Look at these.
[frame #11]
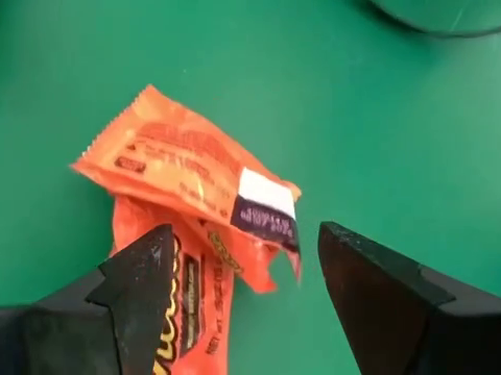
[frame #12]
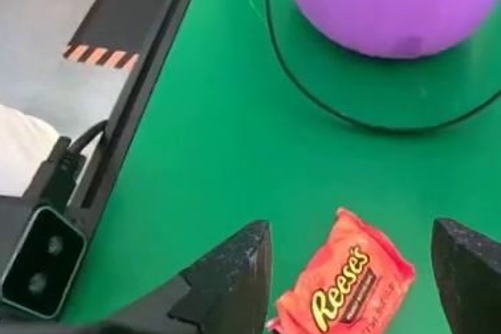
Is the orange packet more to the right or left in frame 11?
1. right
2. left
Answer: 2
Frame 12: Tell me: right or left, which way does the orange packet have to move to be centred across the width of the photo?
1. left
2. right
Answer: 1
